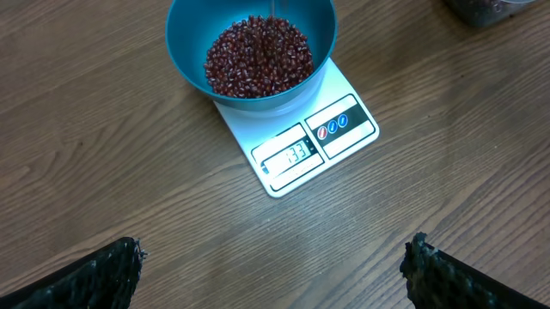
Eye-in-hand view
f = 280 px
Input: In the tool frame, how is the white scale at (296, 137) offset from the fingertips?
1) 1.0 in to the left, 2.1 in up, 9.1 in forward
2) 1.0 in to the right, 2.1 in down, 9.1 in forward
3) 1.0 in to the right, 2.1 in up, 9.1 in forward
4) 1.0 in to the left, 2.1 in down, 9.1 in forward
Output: 2)
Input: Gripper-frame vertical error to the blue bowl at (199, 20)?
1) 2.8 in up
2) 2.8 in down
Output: 1)
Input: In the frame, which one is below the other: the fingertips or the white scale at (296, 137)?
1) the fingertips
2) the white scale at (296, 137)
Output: 1)
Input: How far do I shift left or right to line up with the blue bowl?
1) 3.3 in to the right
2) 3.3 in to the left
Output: 2)
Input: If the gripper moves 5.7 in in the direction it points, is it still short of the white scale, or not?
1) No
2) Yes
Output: 2)
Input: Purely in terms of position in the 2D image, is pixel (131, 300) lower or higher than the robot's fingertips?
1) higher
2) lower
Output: 2)
